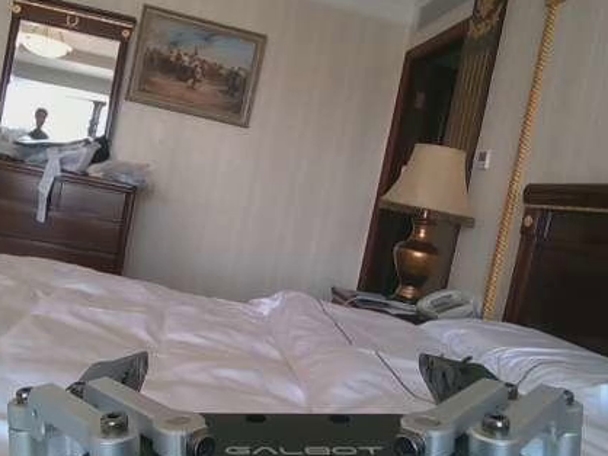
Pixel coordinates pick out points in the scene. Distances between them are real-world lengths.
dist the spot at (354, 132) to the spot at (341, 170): 27cm.
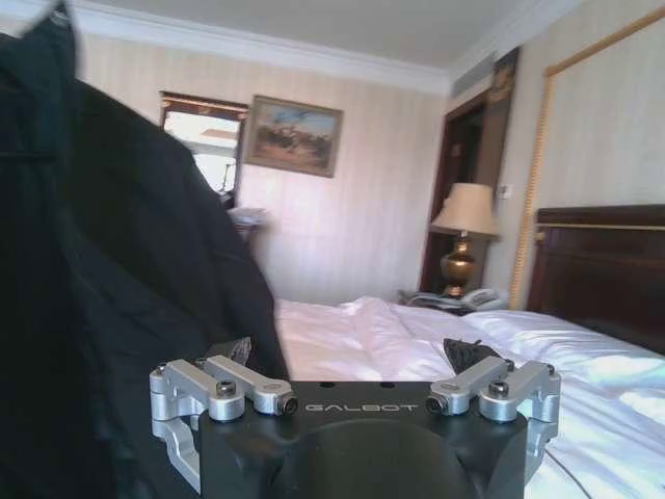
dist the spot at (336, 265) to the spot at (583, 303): 234cm.
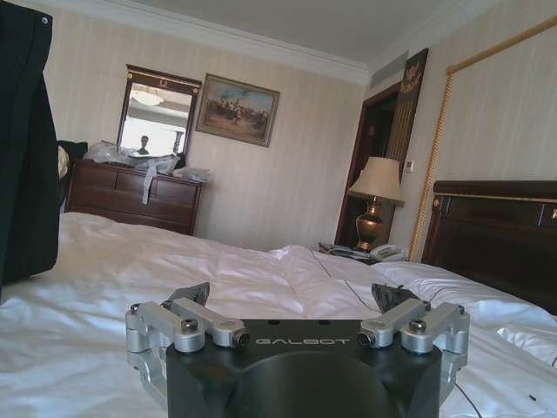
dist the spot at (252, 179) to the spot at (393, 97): 167cm.
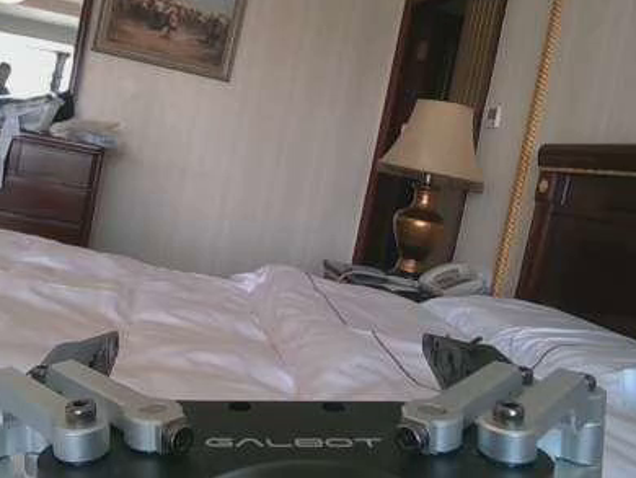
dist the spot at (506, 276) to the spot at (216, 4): 228cm.
